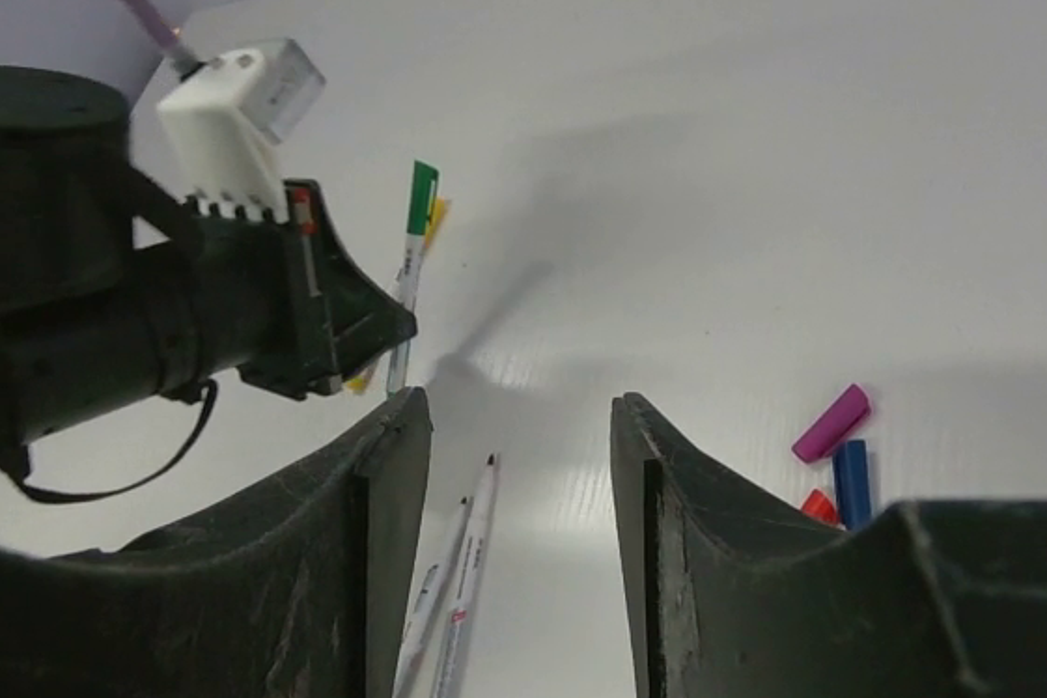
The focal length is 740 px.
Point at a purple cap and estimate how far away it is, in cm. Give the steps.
Pixel: (846, 415)
Opposite edges: (801, 460), (864, 396)
Span in pixels = sqrt((864 - 801)^2 + (460 - 396)^2) = 90 px
Real span: about 4.1 cm
Depth = focal length * real span / span in pixels = 740 * 4.1 / 90 = 33.7 cm
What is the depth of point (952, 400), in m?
0.32
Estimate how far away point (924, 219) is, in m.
0.37
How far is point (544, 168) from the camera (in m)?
0.49
